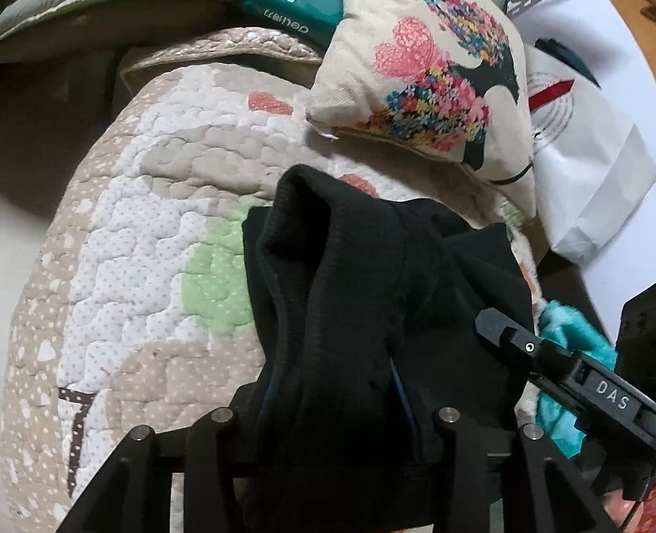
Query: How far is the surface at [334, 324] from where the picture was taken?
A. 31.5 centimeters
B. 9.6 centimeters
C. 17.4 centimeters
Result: B
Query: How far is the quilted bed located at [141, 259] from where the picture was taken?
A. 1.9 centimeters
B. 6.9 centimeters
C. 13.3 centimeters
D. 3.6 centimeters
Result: C
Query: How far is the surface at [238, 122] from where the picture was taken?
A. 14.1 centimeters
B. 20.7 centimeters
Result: B
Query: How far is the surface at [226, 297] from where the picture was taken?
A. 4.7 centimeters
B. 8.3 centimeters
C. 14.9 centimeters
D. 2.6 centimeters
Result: C
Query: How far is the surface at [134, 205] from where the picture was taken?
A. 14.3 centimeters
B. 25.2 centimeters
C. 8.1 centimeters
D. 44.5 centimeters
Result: A
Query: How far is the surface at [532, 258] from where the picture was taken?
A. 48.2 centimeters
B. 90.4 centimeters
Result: A
